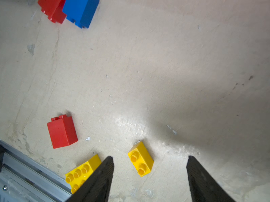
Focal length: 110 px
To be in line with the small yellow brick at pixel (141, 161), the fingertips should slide 1 cm to the left.
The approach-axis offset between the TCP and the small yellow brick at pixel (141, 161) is 3 cm.
